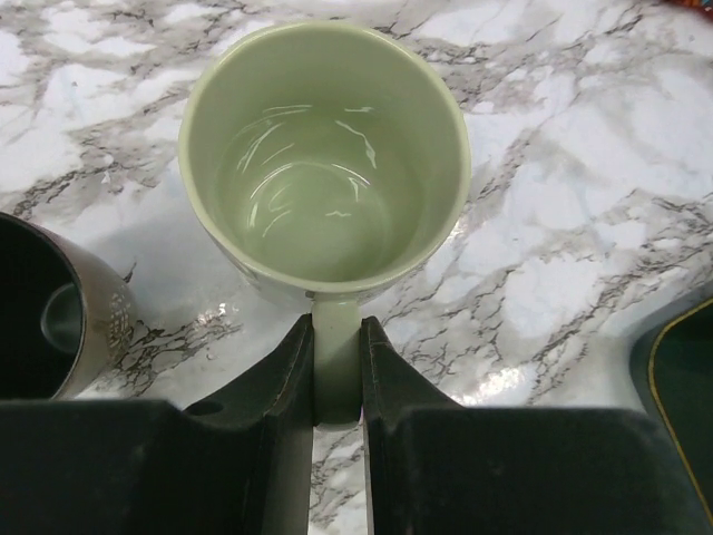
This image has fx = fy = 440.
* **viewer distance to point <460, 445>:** 32 mm.
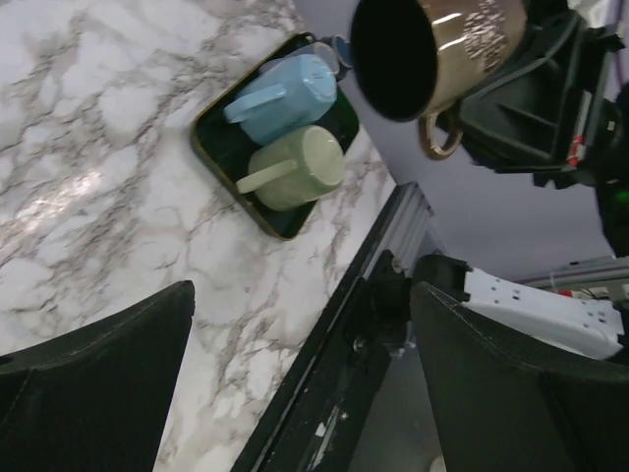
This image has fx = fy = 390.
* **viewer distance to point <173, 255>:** 385 mm.
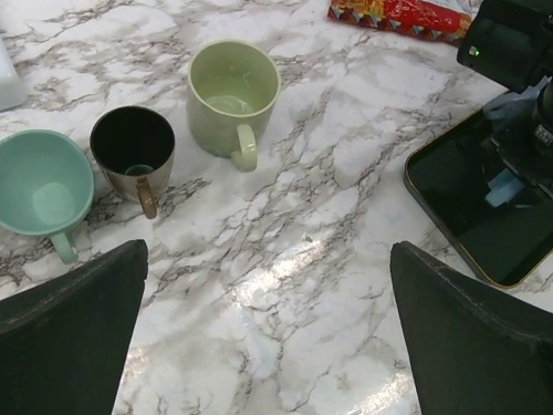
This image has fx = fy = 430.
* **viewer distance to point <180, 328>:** 393 mm.
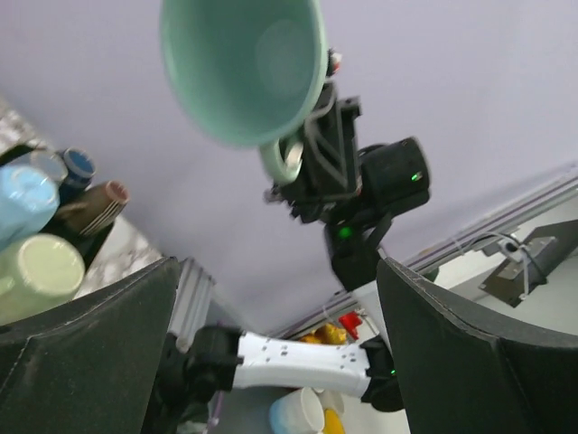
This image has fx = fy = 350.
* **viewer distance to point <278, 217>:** 746 mm.
